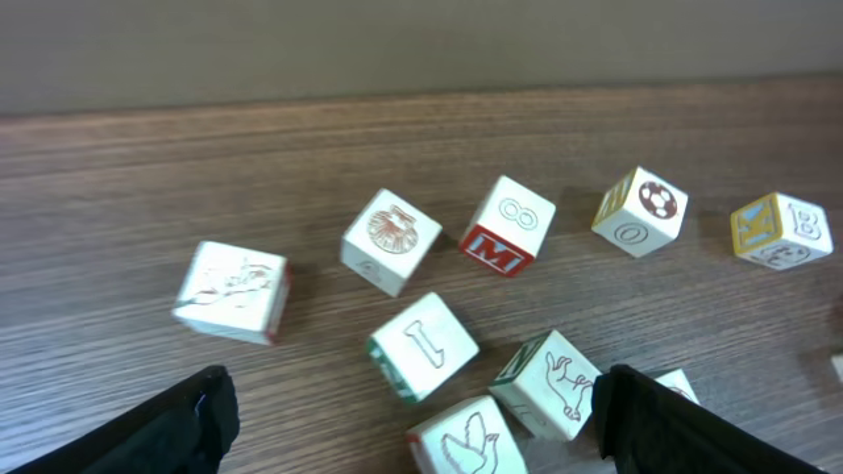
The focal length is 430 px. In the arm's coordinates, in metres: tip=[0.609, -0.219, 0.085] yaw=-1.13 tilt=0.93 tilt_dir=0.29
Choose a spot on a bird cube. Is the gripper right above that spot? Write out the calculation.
Bird cube: pixel (419, 346)
Going straight down, the gripper lands at: (375, 416)
Offset right in the picture ≈ 0.013 m
Offset up in the picture ≈ 0.024 m
Picture right, in the arm's axes = (cos(yaw), sin(yaw)) = (cos(-1.13), sin(-1.13)) = (0.427, -0.904)
Picture up, in the arm's axes = (-sin(yaw), cos(yaw)) = (0.904, 0.427)
Move = offset right × picture right + offset up × picture up = 0.013 × (0.427, -0.904) + 0.024 × (0.904, 0.427) = (0.027, -0.002) m
Target = tip + move = (0.609, -0.219) + (0.027, -0.002) = (0.636, -0.221) m
Distance to move = √(0.027² + (-0.002)²) = 0.027 m
Lined up (within 0.02 m)? 0.027 ≥ 0.02, so no
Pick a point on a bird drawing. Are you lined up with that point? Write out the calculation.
Bird drawing: pixel (472, 453)
Going straight down, the gripper lands at: (375, 416)
Offset right in the picture ≈ 0.033 m
Offset up in the picture ≈ -0.014 m
Picture right, in the arm's axes = (cos(yaw), sin(yaw)) = (cos(-1.13), sin(-1.13)) = (0.427, -0.904)
Picture up, in the arm's axes = (-sin(yaw), cos(yaw)) = (0.904, 0.427)
Move = offset right × picture right + offset up × picture up = 0.033 × (0.427, -0.904) + (-0.014) × (0.904, 0.427) = (0.001, -0.036) m
Target = tip + move = (0.609, -0.219) + (0.001, -0.036) = (0.610, -0.255) m
Distance to move = √(0.001² + (-0.036)²) = 0.036 m
Lined up (within 0.02 m)? 0.036 ≥ 0.02, so no
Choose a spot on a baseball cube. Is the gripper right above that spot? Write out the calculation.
Baseball cube: pixel (780, 225)
Going straight down, the gripper lands at: (375, 416)
Offset right in the picture ≈ 0.214 m
Offset up in the picture ≈ 0.097 m
Picture right, in the arm's axes = (cos(yaw), sin(yaw)) = (cos(-1.13), sin(-1.13)) = (0.427, -0.904)
Picture up, in the arm's axes = (-sin(yaw), cos(yaw)) = (0.904, 0.427)
Move = offset right × picture right + offset up × picture up = 0.214 × (0.427, -0.904) + 0.097 × (0.904, 0.427) = (0.179, -0.152) m
Target = tip + move = (0.609, -0.219) + (0.179, -0.152) = (0.788, -0.371) m
Distance to move = √(0.179² + (-0.152)²) = 0.235 m
Lined up (within 0.02 m)? 0.235 ≥ 0.02, so no
